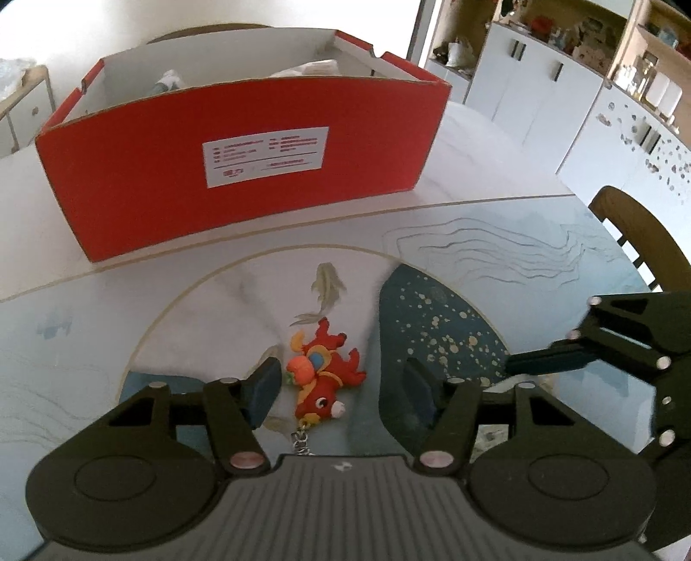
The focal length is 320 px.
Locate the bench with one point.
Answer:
[497, 258]

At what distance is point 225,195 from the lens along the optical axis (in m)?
0.202

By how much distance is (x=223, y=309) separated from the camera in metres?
0.184

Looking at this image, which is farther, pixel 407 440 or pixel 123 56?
pixel 123 56

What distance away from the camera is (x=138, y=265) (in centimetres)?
19.2

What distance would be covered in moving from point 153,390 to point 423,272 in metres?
0.188

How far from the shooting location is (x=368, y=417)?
6.24 inches

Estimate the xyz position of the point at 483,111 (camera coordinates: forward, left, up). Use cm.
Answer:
(203.8, -109.6, 133.4)

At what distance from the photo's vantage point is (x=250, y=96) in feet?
0.491

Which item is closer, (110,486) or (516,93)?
(110,486)

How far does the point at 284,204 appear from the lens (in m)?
0.234

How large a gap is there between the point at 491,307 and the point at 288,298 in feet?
0.470

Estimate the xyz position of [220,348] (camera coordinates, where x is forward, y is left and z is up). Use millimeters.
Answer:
(169, 67, -35)

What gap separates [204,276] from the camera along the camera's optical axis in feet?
0.642

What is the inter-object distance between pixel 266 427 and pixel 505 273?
21.1cm

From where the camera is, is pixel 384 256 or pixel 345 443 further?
pixel 384 256

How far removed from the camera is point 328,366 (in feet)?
0.520

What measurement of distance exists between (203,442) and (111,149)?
163 millimetres
